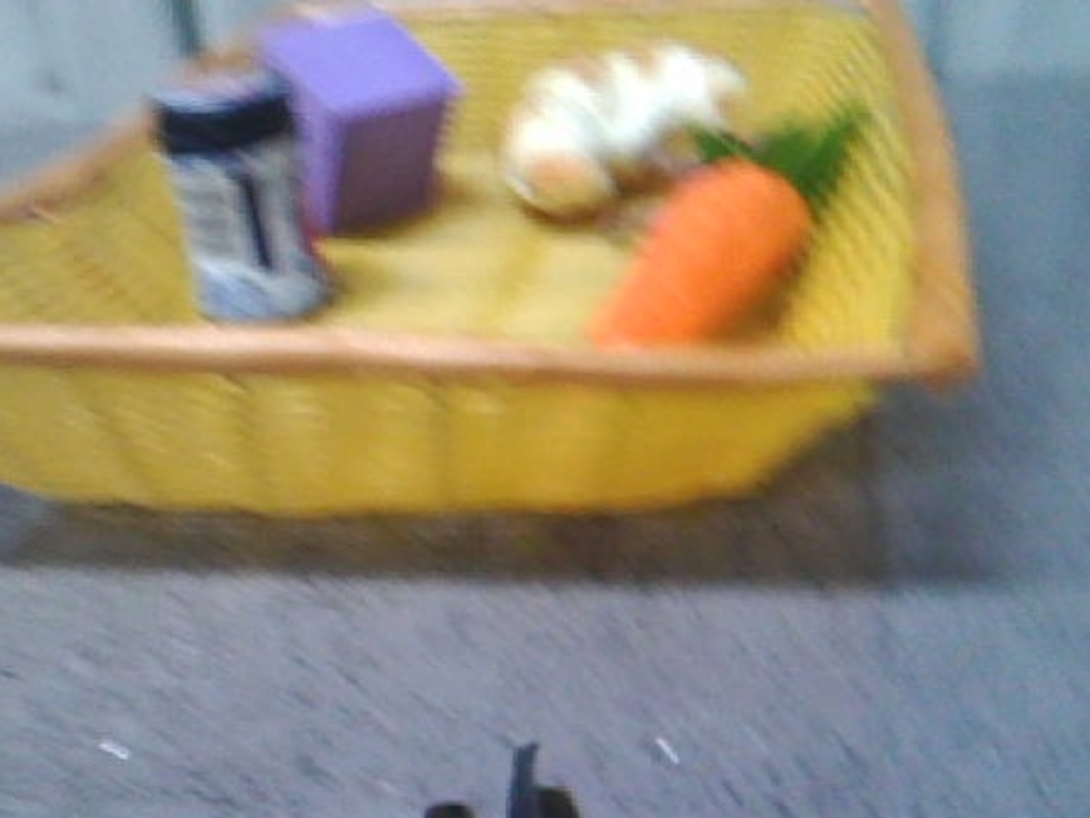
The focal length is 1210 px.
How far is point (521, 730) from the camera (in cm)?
25.1
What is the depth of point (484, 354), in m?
0.249
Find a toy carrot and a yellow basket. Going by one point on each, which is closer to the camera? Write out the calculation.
Toy carrot: pixel (727, 234), depth ≈ 35.2 cm
Yellow basket: pixel (20, 330), depth ≈ 27.0 cm
Depths: 27.0 < 35.2
Answer: yellow basket
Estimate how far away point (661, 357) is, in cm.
24.6
